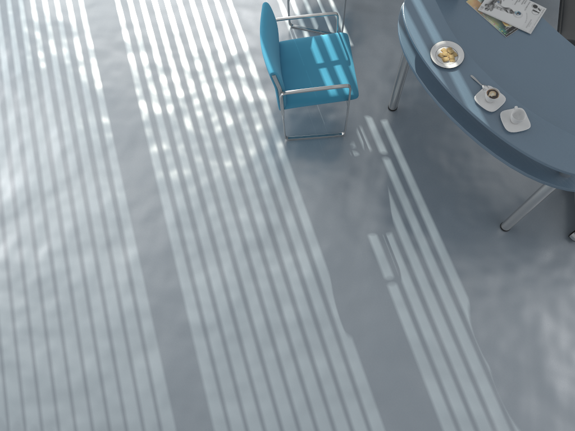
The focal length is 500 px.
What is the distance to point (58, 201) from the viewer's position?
3.20 metres

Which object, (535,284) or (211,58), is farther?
(211,58)

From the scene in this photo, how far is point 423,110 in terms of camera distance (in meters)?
3.32

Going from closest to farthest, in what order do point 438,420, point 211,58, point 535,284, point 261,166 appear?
point 438,420
point 535,284
point 261,166
point 211,58

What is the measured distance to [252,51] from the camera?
3.55 meters

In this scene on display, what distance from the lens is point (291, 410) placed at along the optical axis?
106 inches

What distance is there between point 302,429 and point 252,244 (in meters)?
1.07

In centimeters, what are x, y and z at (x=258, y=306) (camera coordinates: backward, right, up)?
(-290, -17, -53)

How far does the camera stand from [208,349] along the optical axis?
283cm

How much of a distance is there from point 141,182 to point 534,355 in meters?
2.55

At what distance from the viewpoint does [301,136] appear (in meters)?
3.28

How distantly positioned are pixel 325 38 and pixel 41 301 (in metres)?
2.34

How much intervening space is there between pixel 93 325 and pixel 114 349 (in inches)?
7.9

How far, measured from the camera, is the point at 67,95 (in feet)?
11.4

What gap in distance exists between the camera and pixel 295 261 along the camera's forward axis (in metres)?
2.99

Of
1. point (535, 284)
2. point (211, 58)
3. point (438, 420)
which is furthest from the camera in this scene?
point (211, 58)

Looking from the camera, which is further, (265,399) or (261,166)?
(261,166)

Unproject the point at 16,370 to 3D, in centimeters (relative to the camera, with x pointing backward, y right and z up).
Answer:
(-283, -154, -88)

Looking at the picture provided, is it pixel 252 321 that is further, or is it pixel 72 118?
pixel 72 118

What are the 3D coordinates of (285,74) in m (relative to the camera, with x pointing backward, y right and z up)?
(-3.01, -0.01, 0.85)

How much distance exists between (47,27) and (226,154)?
1761 millimetres

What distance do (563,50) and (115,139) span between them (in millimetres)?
2707

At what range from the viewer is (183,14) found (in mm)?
3696
